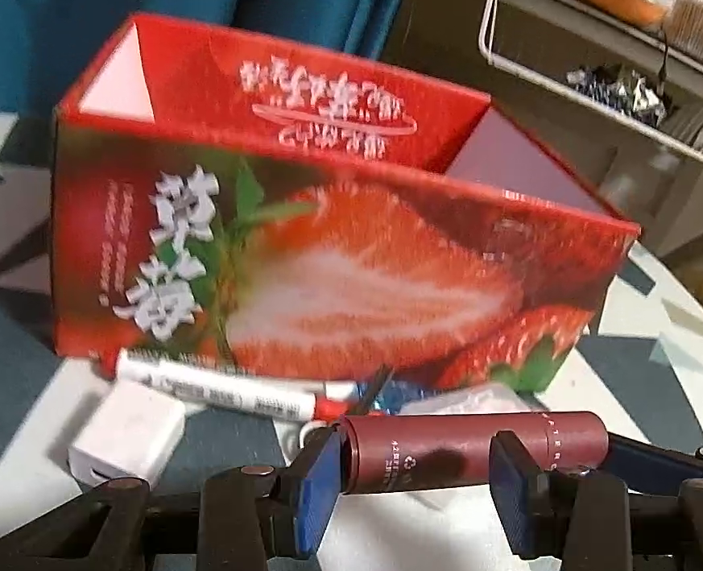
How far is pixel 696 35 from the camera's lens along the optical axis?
62.9 centimetres

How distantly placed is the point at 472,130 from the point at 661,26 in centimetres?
33.0

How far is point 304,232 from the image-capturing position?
271mm

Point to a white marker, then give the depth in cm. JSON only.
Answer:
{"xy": [231, 390], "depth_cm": 28.8}

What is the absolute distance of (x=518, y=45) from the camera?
773 millimetres

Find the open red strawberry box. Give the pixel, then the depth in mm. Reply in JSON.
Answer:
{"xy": [336, 273], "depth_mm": 287}

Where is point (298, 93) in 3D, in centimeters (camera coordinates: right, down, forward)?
(-4.3, -15.0, 45.3)

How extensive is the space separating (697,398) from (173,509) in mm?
469

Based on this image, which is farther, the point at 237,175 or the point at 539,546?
the point at 237,175

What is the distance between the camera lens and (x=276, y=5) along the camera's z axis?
20.38 inches

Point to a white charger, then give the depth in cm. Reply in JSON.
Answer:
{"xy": [130, 430], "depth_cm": 23.5}

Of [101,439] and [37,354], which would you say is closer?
[101,439]

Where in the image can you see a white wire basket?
(618, 88)

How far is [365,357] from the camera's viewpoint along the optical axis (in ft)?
1.059

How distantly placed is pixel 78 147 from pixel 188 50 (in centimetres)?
22.4

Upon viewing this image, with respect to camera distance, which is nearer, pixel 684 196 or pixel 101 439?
pixel 101 439

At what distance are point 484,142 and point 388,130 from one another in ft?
0.261

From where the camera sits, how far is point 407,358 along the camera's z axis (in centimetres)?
33.0

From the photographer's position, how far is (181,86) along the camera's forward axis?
0.430 metres

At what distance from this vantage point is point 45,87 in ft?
1.623

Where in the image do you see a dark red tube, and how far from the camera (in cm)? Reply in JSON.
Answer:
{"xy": [473, 452], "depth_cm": 15.4}

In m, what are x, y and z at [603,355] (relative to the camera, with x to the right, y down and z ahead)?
(0.199, 0.055, 0.445)
